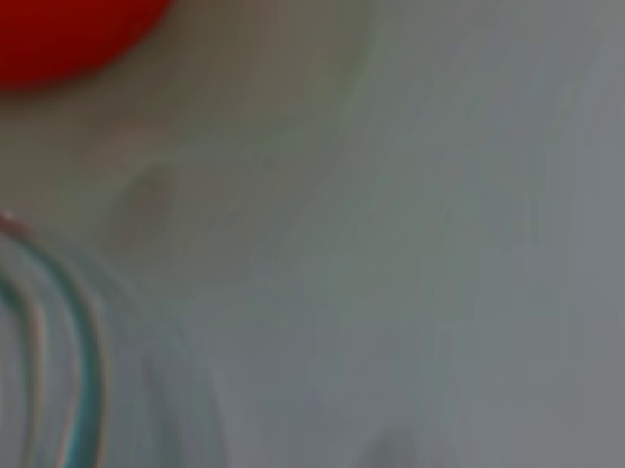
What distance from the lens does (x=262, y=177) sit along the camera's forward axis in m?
0.237

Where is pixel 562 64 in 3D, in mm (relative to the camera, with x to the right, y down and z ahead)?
(63, -43, 256)

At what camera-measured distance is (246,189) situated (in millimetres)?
236

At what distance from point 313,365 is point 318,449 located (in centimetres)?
1.8

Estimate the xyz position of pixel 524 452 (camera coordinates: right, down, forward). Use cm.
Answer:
(4.7, 4.9, 22.4)

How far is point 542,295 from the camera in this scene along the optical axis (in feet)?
0.775

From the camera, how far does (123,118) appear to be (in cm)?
23.7

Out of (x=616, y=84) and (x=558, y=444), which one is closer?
(x=558, y=444)

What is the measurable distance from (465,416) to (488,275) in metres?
0.034

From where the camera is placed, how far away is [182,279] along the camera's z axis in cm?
22.8

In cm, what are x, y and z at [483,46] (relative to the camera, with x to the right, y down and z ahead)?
(4.4, -4.8, 25.6)

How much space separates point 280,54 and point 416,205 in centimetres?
5.0

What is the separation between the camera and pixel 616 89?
10.06 inches

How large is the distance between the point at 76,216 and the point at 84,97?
0.098ft

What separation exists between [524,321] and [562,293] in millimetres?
12

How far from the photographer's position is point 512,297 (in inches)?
9.26

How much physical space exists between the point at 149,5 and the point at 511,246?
0.101m

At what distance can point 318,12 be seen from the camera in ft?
0.830

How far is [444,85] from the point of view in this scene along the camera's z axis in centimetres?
25.1
